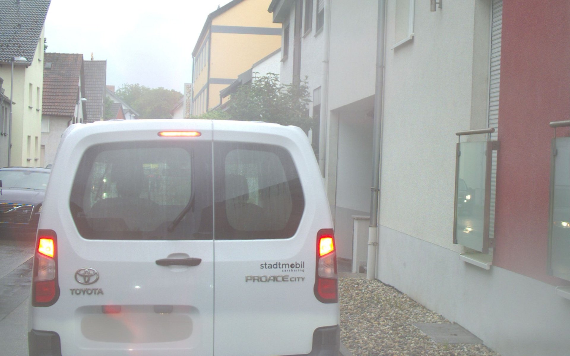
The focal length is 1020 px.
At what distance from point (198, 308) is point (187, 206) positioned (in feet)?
1.83

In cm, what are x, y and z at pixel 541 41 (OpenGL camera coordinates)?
(196, 100, -773)

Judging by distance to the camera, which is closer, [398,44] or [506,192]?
[506,192]

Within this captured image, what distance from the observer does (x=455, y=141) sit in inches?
405

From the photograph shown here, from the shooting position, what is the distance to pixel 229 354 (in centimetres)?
547

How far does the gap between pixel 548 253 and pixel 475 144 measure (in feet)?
7.44

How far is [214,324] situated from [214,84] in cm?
5420

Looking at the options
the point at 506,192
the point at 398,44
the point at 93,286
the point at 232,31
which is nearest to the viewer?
the point at 93,286

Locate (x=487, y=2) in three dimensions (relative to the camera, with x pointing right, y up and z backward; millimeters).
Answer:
(1886, 1574, -9381)

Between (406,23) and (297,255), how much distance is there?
817cm

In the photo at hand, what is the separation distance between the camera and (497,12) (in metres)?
9.38

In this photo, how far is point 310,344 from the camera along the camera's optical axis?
551 cm

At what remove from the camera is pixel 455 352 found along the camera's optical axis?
8.59 m

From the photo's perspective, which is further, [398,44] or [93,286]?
[398,44]

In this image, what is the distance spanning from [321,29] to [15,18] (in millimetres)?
37620

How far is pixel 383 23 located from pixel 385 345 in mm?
7140

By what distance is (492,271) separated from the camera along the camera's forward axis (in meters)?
8.58

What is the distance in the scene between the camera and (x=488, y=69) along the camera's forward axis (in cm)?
941

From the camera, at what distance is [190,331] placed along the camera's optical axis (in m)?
5.41

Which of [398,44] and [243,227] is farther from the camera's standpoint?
[398,44]

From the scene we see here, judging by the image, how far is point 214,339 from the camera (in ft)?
17.8

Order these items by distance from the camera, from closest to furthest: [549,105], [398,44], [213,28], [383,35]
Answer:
[549,105] < [398,44] < [383,35] < [213,28]

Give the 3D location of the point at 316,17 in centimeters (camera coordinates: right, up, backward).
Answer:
(82, 382, -2495)
